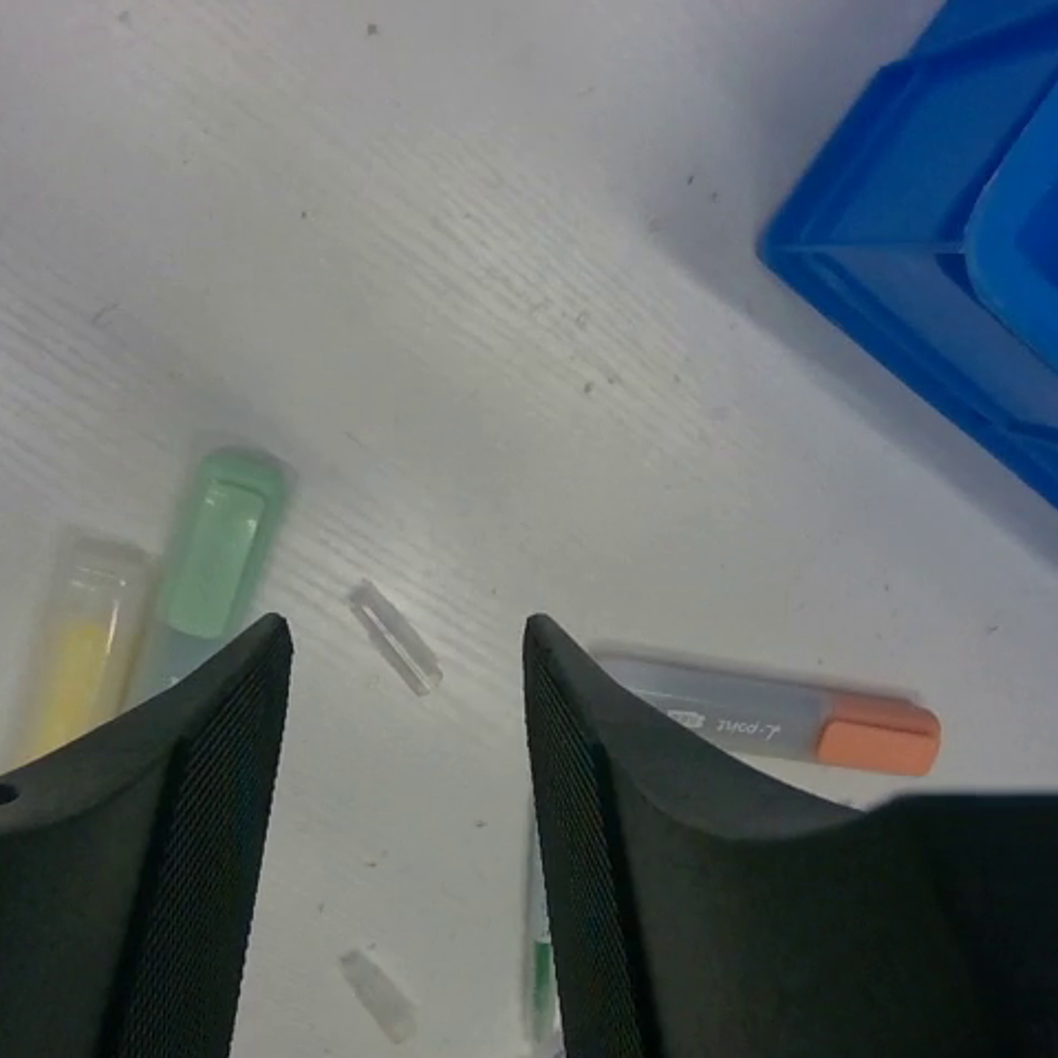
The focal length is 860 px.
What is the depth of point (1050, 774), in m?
0.30
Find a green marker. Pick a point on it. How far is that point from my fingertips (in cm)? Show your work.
Where the fingertips would meet: at (396, 678), depth ~ 14.8 cm
Green marker: at (221, 541), depth ~ 21.5 cm
Ahead = object depth - fingertip depth = 21.5 - 14.8 = 6.7 cm
Right of the fingertips ~ -4.7 cm
Down from the fingertips ~ -2.3 cm
Total distance = sqrt(ahead**2 + right**2 + down**2) = sqrt(6.7**2 + (-4.7)**2 + (-2.3)**2) = 8.5 cm
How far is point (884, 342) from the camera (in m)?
0.23
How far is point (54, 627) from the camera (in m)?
0.22
